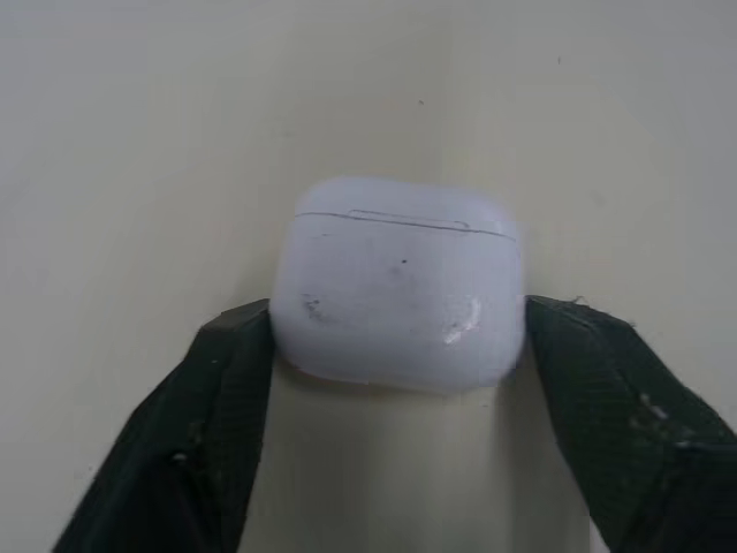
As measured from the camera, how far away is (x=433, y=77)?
0.138 meters

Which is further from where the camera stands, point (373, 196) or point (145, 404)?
point (373, 196)

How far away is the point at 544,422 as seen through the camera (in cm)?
9.6

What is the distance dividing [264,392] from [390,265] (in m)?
0.033

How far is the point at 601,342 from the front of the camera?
7.0 centimetres

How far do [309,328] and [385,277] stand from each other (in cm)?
1.7

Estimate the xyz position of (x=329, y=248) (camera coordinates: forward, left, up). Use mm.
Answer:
(87, 8, 6)

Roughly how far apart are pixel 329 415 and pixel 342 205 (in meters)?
0.044

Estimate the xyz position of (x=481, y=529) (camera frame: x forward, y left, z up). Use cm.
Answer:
(8.6, -2.1, -4.8)

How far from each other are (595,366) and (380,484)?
47 mm

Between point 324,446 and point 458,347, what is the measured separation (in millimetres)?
35

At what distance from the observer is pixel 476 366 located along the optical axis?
8.3cm

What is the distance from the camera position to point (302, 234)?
0.090 meters

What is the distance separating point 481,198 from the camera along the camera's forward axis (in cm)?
9.6

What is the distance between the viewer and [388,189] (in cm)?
9.4

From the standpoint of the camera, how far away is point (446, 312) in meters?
0.082

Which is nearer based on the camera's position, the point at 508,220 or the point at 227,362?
the point at 227,362

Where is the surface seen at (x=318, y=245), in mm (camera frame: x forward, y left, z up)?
(88, 10, 6)

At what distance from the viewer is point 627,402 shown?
0.062 meters
